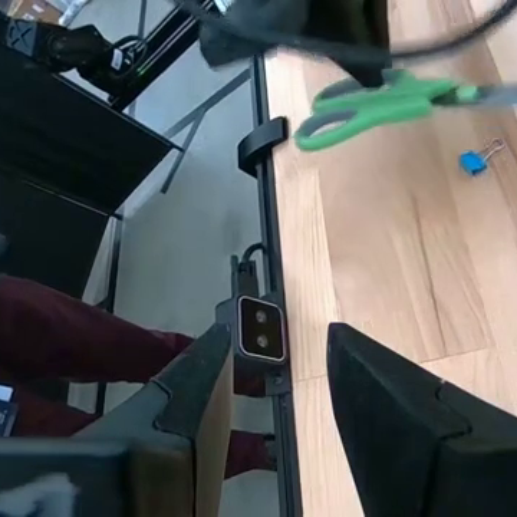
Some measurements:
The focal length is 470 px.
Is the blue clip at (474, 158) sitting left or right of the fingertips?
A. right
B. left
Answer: A
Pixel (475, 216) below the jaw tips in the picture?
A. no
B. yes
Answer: A
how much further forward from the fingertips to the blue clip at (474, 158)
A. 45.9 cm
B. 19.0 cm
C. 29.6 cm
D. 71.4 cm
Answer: B
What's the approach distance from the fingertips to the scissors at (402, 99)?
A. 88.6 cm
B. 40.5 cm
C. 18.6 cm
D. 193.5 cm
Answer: C
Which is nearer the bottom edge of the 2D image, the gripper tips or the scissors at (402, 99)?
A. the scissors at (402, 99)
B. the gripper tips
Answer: B
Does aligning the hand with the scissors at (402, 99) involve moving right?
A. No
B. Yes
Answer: B
